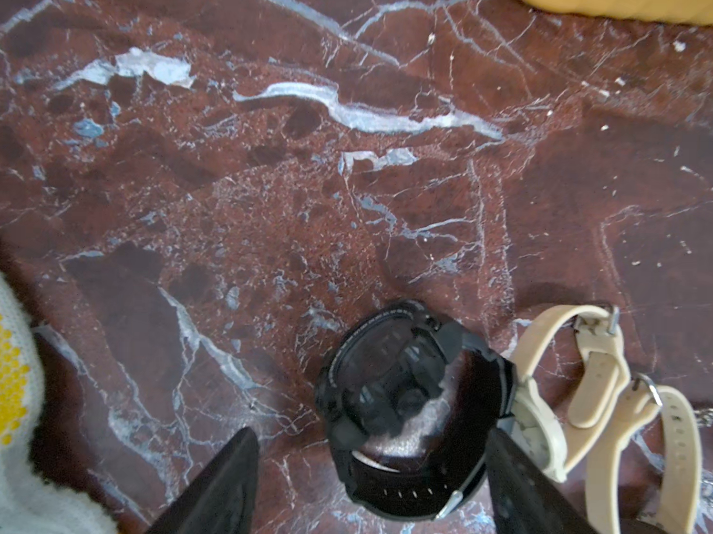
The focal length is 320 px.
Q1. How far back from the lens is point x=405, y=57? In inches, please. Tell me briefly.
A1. It's 6.0 inches away.

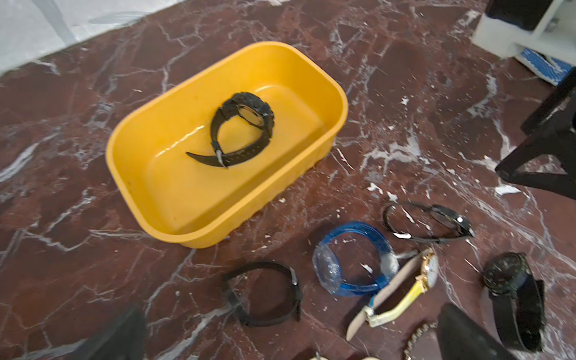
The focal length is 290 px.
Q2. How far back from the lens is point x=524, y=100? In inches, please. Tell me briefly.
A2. It's 15.4 inches away.

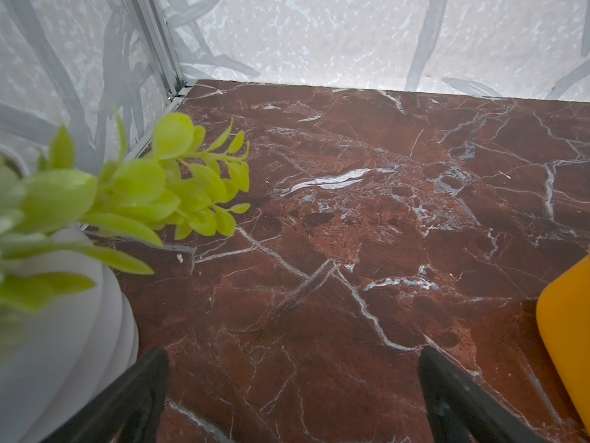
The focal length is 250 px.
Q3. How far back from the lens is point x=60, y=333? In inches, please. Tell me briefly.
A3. It's 3.6 inches away.

